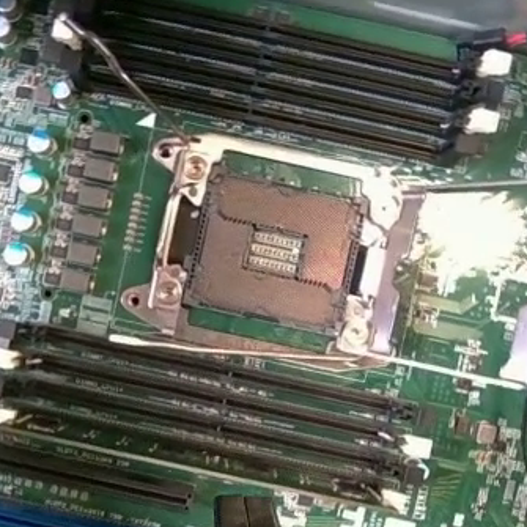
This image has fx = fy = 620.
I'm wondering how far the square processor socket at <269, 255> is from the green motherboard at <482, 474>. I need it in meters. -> 0.114
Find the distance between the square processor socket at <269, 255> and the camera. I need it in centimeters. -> 22.8
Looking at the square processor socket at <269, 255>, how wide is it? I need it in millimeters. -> 56
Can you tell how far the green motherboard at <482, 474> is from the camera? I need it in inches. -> 9.0
